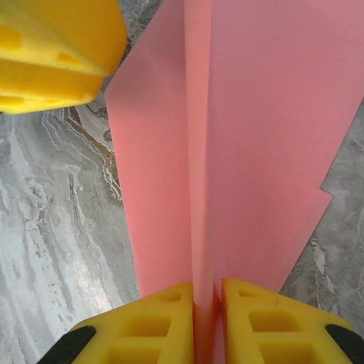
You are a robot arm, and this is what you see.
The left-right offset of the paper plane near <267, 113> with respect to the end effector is 0.022 m right.
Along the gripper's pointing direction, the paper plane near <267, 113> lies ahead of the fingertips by 0.041 m.
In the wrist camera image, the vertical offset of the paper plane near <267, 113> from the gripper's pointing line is 0.048 m up.
